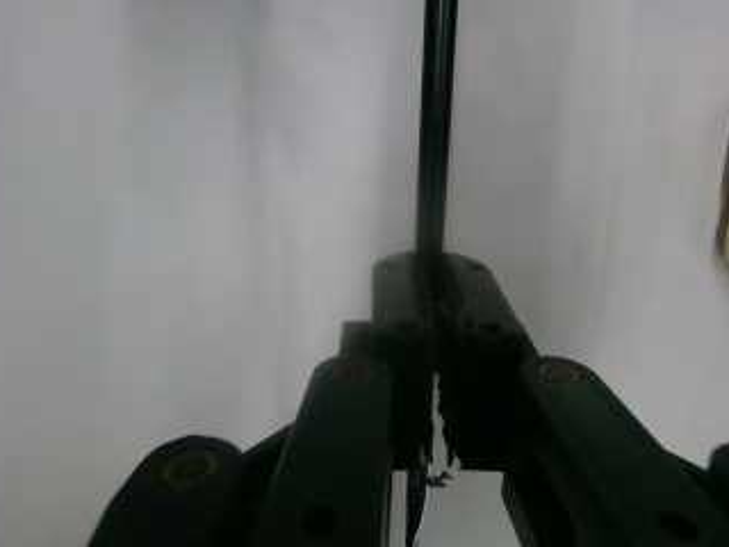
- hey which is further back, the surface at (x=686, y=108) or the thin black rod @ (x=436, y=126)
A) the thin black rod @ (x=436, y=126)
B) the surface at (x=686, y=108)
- B
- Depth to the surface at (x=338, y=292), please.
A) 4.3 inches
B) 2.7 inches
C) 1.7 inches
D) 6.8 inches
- D
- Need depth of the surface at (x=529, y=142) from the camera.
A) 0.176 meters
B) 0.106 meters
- A
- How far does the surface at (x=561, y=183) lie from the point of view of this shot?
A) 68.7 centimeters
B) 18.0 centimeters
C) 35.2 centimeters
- B
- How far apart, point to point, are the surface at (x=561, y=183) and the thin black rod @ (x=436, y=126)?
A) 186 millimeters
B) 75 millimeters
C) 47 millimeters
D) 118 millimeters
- D
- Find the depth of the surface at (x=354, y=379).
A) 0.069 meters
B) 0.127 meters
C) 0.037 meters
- A
